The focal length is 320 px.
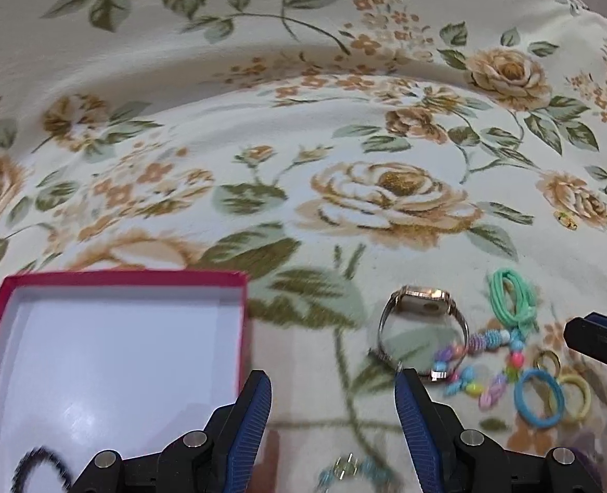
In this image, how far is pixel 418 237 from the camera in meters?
0.240

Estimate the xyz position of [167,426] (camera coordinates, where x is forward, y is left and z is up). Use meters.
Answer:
(0.145, 0.078, -0.095)

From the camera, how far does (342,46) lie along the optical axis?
38.7 centimetres

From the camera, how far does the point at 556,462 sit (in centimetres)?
4.7

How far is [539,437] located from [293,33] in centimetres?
49.7

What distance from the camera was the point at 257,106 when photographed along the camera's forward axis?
0.369 metres

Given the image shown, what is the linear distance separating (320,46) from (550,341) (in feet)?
1.421

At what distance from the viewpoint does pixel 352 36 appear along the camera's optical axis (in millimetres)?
384

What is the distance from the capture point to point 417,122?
1.218ft

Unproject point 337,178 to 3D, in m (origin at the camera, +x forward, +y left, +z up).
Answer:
(0.285, -0.030, 0.062)

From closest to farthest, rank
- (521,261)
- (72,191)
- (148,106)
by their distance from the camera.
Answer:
(521,261) < (72,191) < (148,106)

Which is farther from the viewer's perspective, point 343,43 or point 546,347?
point 343,43

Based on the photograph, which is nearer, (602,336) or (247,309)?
(602,336)

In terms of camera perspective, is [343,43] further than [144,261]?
Yes

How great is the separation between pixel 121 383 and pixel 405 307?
189mm

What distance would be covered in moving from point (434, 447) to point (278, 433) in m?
0.107

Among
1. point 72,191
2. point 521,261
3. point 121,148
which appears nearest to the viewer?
point 521,261

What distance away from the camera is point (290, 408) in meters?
0.159

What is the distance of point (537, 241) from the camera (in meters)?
0.244

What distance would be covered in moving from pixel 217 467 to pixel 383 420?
11.7cm

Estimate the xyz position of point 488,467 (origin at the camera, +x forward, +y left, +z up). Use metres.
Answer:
(0.053, -0.043, -0.051)

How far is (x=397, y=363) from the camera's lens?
0.577 ft

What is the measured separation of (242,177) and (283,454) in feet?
0.758
